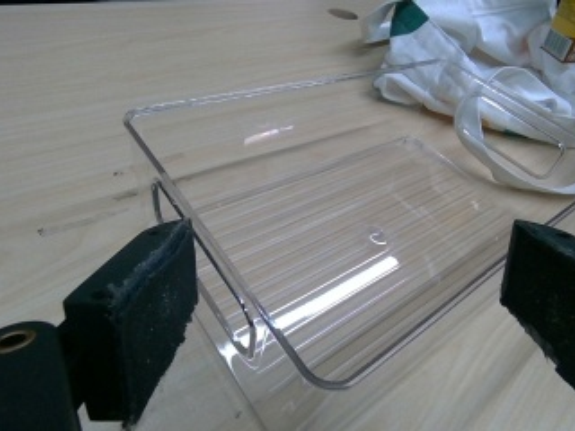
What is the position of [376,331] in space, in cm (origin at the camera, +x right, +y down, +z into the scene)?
(5.1, 6.6, 21.8)

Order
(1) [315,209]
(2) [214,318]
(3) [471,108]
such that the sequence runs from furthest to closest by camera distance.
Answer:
1. (3) [471,108]
2. (1) [315,209]
3. (2) [214,318]

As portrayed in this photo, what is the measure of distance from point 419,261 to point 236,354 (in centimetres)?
13.6

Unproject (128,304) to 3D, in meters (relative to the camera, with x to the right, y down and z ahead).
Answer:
(-0.026, 0.015, 0.066)

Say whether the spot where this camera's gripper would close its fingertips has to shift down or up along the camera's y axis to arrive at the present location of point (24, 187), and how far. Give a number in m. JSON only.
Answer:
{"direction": "up", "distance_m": 0.025}

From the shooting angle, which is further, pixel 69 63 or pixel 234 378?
pixel 69 63

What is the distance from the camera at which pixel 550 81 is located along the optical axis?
1.445 ft

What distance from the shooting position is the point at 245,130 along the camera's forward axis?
33.7 centimetres

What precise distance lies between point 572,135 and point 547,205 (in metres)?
0.088

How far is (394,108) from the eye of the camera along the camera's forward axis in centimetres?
40.5

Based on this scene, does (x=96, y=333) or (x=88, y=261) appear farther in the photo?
(x=88, y=261)

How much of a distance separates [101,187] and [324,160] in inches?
6.52

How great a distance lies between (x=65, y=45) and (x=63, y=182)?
20.4cm

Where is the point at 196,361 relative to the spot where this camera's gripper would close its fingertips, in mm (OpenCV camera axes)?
(-62, 64, 80)

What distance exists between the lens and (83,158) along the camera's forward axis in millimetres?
283

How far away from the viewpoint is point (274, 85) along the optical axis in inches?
15.74

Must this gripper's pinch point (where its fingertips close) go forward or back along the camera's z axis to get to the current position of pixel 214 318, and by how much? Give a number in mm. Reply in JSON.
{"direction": "forward", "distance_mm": 96}

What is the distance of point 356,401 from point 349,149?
21.3 centimetres

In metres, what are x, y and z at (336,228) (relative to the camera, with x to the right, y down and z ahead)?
(0.035, 0.009, 0.270)

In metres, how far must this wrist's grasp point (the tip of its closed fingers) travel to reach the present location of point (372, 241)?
0.160

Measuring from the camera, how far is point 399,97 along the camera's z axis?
1.324ft

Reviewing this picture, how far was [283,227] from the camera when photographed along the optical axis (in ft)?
0.865

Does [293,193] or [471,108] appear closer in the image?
[293,193]

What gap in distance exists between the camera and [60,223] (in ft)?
0.792

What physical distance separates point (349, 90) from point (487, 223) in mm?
208

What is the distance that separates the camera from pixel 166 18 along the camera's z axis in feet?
1.566

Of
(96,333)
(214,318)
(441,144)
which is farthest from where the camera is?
(441,144)
